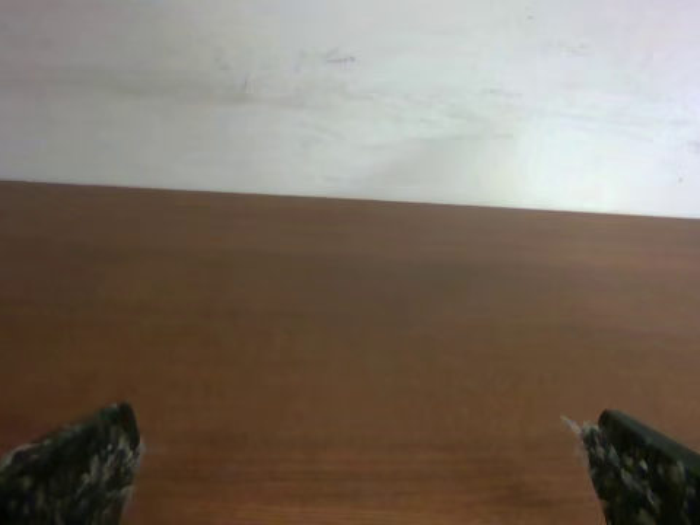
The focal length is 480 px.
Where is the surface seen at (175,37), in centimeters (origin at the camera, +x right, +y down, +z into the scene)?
(-19.6, -25.4, 54.2)

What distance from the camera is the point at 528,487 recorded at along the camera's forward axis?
0.267 m

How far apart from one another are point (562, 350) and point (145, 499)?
1.013 ft

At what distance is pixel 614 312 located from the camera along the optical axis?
1.375 feet

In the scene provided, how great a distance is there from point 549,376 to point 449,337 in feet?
0.265

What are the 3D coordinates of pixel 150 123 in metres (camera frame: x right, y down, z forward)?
(-0.244, -0.171, 0.593)

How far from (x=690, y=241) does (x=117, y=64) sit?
716 mm

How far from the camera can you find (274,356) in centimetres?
35.7

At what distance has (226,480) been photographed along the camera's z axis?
268mm

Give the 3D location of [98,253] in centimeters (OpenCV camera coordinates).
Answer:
(-24.9, -0.9, 48.1)

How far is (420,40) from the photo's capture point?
52.7 centimetres

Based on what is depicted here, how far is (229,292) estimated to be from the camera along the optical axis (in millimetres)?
428

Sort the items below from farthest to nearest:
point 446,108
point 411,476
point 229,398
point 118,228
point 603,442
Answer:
point 446,108
point 118,228
point 229,398
point 411,476
point 603,442

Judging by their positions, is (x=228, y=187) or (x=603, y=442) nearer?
(x=603, y=442)

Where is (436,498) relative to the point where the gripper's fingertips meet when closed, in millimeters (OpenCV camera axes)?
(45, 98, 166)

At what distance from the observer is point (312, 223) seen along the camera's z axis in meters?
0.557

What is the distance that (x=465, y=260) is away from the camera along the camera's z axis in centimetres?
49.3

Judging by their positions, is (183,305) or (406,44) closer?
(183,305)

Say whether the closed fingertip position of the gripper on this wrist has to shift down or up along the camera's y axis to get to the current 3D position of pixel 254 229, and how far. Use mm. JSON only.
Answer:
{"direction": "up", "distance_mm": 71}

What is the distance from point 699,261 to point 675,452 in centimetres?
55.4

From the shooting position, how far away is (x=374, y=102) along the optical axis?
1.853 feet

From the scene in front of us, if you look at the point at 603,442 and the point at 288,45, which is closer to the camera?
the point at 603,442

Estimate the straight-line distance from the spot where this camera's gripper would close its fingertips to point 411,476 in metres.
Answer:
0.202

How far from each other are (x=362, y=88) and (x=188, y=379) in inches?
15.13

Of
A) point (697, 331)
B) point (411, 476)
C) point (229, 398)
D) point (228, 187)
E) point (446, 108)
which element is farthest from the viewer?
point (228, 187)

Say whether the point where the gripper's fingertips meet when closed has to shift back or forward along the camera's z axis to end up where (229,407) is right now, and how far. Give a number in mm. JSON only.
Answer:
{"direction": "forward", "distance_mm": 219}

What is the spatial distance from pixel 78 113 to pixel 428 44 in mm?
429
